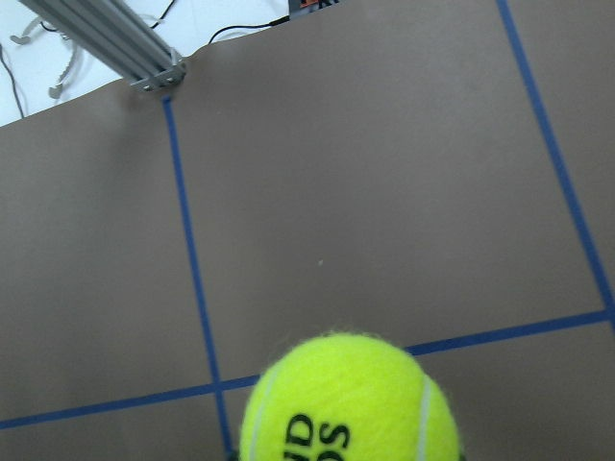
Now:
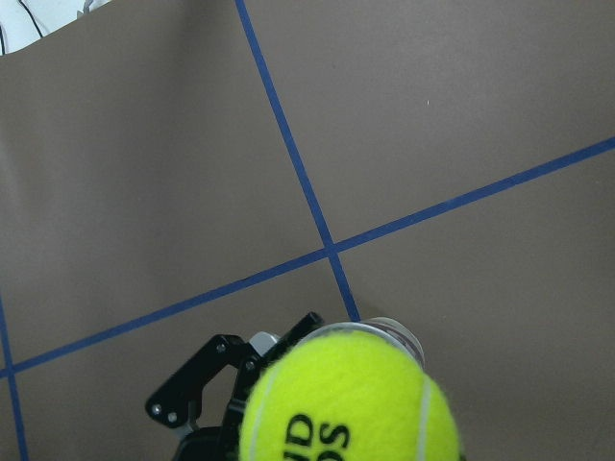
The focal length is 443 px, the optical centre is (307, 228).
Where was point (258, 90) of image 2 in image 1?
[178, 218]
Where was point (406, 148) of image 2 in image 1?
[295, 303]
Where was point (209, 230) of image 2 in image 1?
[117, 345]
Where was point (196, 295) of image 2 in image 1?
[99, 403]
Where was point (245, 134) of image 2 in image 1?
[160, 259]
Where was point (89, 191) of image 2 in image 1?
[26, 285]
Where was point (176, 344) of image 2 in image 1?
[77, 444]
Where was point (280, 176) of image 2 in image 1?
[184, 306]
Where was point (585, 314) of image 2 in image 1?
out of view
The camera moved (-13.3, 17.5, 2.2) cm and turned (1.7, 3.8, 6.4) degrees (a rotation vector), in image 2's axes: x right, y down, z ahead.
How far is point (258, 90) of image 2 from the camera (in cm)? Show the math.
Match in image 1: (178, 218)
Lens distortion: small
Corrected for the turn = (178, 218) rotated by (-1.7, -3.8, -6.4) degrees = (146, 247)
Parallax in y = 247 − 90 = 157 px
Pixels from centre = 247 − 228 = 19 px
Depth = (focal length × move down − pixels from centre × move ahead) / parallax = (443 × 17.5 − 19 × 2.2) / 157 = (7752.5 − 41.8) / 157 = 7710.7 / 157 = 49.1 cm
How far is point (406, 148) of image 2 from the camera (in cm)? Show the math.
Match in image 1: (295, 303)
Lens distortion: small
Corrected for the turn = (295, 303) rotated by (-1.7, -3.8, -6.4) degrees = (275, 319)
Parallax in y = 319 − 148 = 171 px
Pixels from centre = 319 − 228 = 91 px
Depth = (focal length × move down − pixels from centre × move ahead) / parallax = (443 × 17.5 − 91 × 2.2) / 171 = (7752.5 − 200.2) / 171 = 7552.3 / 171 = 44.2 cm
